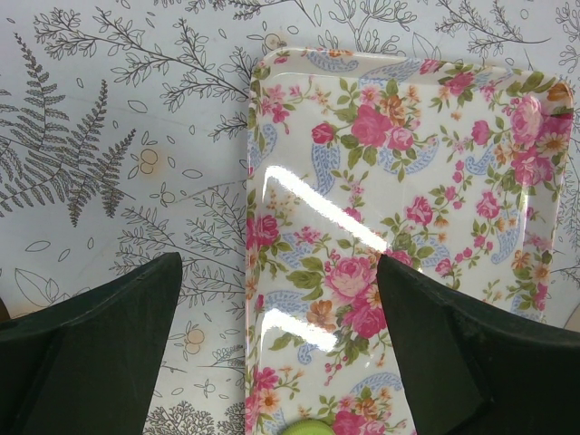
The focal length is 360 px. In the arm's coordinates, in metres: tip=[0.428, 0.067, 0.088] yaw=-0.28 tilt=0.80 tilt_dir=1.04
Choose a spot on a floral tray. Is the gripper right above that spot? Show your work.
Floral tray: at (423, 162)
Where the gripper would land: (257, 242)
Error right in the picture ≈ 0.108 m
Error up in the picture ≈ 0.047 m
Picture right, in the arm's axes = (cos(yaw), sin(yaw)) = (cos(-0.28), sin(-0.28)) = (0.961, -0.276)
Picture up, in the arm's axes = (-sin(yaw), cos(yaw)) = (0.276, 0.961)
Move = error right * picture right + error up * picture up = 0.108 * (0.961, -0.276) + 0.047 * (0.276, 0.961) = (0.117, 0.015) m
Target = tip + move = (0.428, 0.067) + (0.117, 0.015) = (0.545, 0.082) m
Length of the move = sqrt(0.117^2 + 0.015^2) = 0.118 m
Lined up (within 0.02 m)? 0.118 >= 0.02, so no
